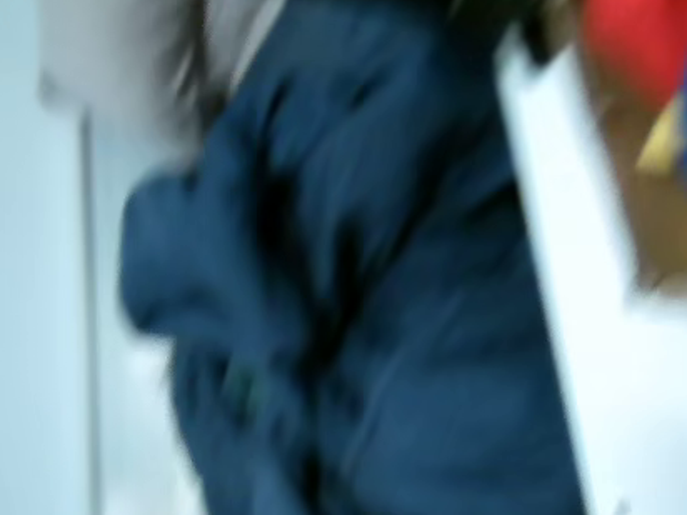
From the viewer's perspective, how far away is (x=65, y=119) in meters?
1.140

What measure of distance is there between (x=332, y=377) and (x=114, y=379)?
0.668 metres

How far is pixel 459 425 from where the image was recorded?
41.4 centimetres

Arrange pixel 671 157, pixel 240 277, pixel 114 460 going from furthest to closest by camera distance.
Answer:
pixel 114 460, pixel 240 277, pixel 671 157

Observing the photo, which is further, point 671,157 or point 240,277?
point 240,277

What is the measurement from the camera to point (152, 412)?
108.2cm

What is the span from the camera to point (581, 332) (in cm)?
32.1

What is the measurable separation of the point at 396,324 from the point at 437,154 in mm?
137

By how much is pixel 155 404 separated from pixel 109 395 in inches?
3.33

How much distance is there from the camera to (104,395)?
1075 millimetres

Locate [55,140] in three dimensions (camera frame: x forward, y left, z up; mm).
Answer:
(1133, 547, 222)

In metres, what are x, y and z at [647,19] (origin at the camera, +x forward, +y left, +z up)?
(0.177, -0.093, 0.073)

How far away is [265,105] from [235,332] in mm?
227

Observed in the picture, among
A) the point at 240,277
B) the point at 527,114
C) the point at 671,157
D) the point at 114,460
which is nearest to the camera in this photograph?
the point at 671,157

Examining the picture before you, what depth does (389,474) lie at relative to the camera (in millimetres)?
482

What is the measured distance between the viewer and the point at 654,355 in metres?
0.283

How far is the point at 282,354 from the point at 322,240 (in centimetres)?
12.0

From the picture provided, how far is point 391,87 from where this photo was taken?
1.524ft

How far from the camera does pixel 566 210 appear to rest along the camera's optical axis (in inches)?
13.03

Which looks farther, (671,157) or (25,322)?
(25,322)

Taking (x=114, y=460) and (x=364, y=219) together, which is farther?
(x=114, y=460)

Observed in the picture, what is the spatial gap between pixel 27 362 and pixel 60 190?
328mm

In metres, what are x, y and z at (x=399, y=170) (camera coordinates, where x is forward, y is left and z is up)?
(0.452, -0.044, 0.068)
